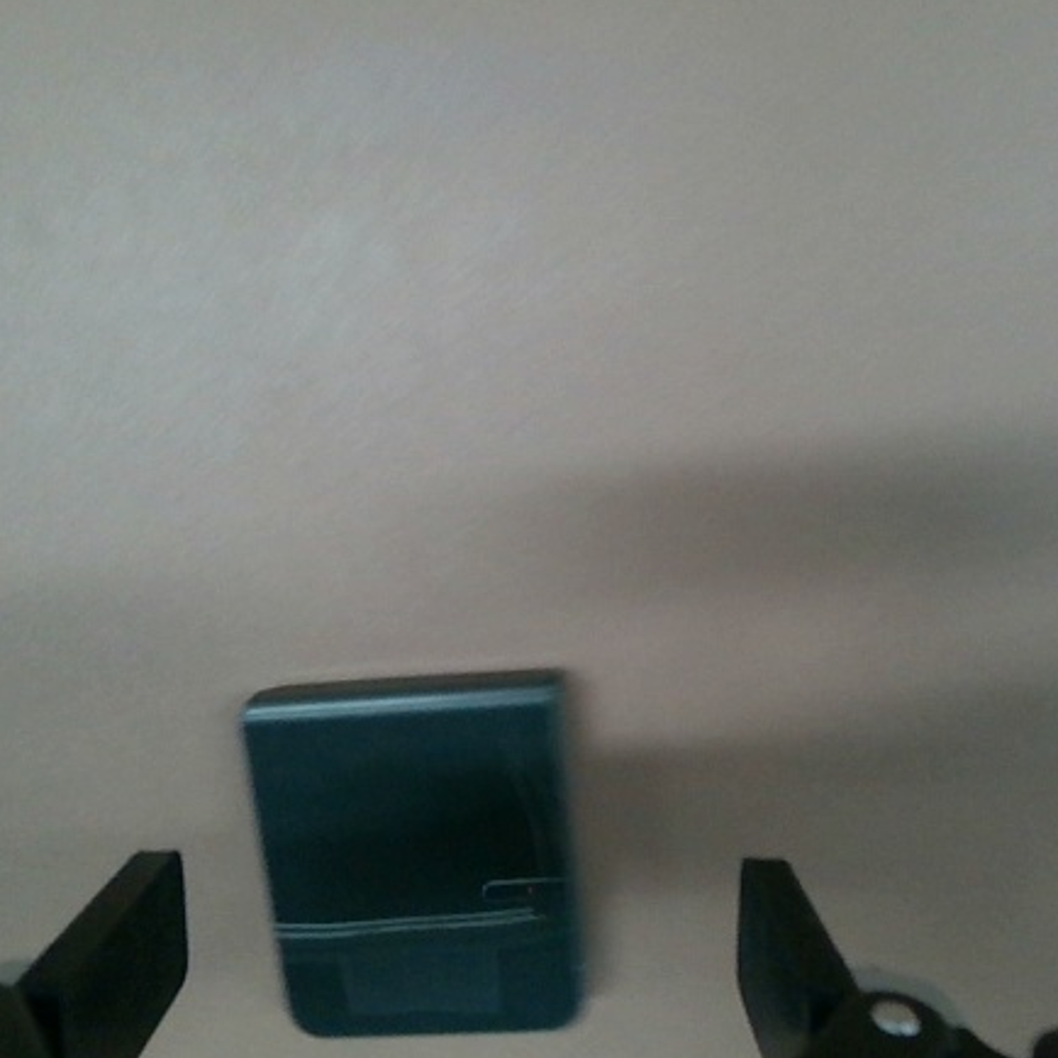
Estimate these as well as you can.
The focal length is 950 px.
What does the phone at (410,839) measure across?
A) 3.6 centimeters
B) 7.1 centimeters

B

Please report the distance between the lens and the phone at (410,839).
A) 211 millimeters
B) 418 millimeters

A

